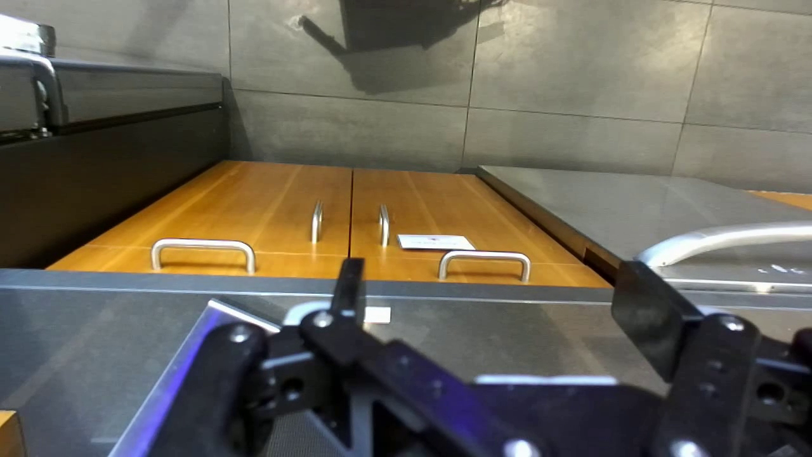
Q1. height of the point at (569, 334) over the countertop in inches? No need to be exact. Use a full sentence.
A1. Measured up from the countertop, the point at (569, 334) is at 0 in.

